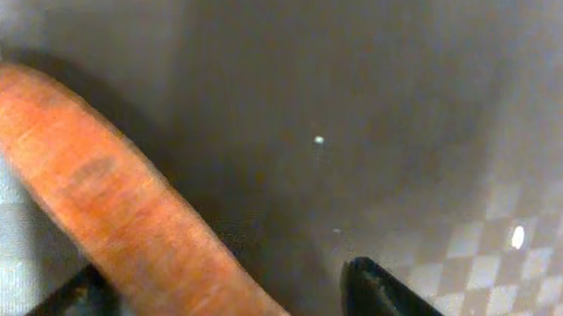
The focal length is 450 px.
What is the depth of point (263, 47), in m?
0.094
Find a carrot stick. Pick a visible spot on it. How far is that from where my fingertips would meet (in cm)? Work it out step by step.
Where the fingertips would meet: pixel (222, 283), depth ≈ 9.5 cm
Carrot stick: pixel (143, 234), depth ≈ 7.9 cm
Ahead = object depth - fingertip depth = 7.9 - 9.5 = -1.6 cm
Right of the fingertips ≈ -1.4 cm
Down from the fingertips ≈ -1.4 cm
Distance = √(ahead² + right² + down²) = √((-1.6)² + (-1.4)² + (-1.4)²) = 2.5 cm
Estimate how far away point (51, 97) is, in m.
0.075
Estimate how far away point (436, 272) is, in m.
0.134
